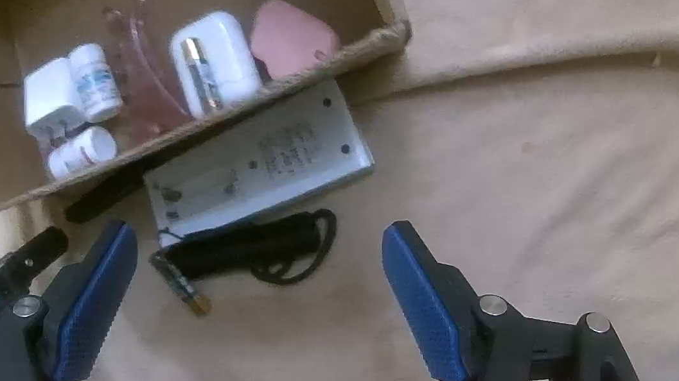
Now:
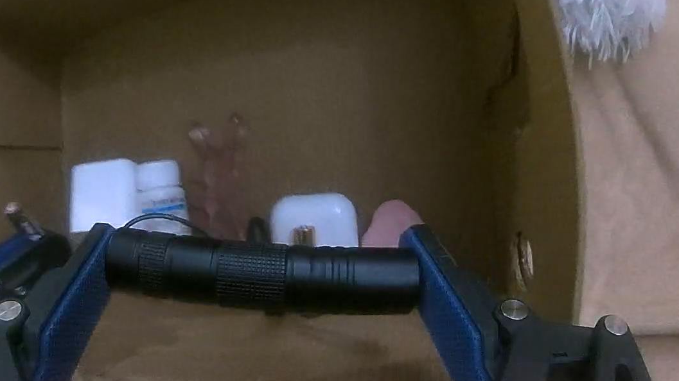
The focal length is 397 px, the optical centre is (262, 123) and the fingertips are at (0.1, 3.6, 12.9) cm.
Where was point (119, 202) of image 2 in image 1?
[60, 90]
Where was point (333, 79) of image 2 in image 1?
out of view
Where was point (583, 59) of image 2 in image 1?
out of view
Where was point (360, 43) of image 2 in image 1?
out of view
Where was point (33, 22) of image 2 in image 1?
out of view
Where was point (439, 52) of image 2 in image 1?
out of view
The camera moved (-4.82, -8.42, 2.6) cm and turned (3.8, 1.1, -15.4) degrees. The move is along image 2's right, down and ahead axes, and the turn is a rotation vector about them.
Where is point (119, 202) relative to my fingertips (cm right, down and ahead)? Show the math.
Match in image 1: (60, 90)
Lens distortion: too large to triangulate
Depth ≈ 20.2 cm
Right of the camera ≈ -7.8 cm
Down from the camera ≈ 4.3 cm
Offset = (right, down, depth) − fingertips = (-7.8, 4.3, 20.2) − (0.1, 3.6, 12.9) = (-7.9, 0.7, 7.3) cm
If I closed now, would that point be between the fingertips? no
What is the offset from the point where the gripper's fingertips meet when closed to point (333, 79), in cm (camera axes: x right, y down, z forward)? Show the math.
Match in image 1: out of view, so can't triangulate
Depth ≈ 19.6 cm
Right of the camera = (x − centre x) × depth ÷ focal length = (333 − 262) × 19.6 ÷ 397 = 3.5 cm
Down from the camera = (y − centre y) × depth ÷ focal length = (79 − 123) × 19.6 ÷ 397 = -2.2 cm
Offset = (right, down, depth) − fingertips = (3.5, -2.2, 19.6) − (0.1, 3.6, 12.9) = (3.4, -5.8, 6.7) cm
If I closed now, would that point be between the fingertips? no
